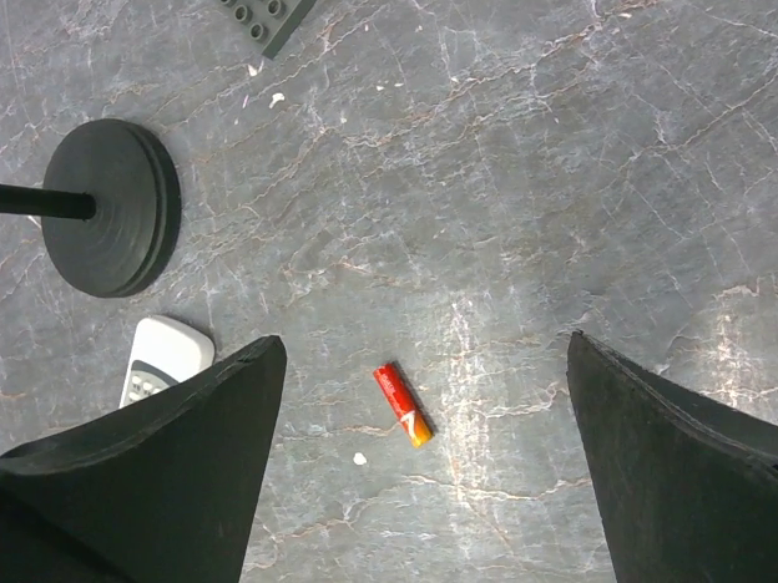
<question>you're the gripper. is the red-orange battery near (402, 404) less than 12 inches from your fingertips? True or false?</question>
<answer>true</answer>
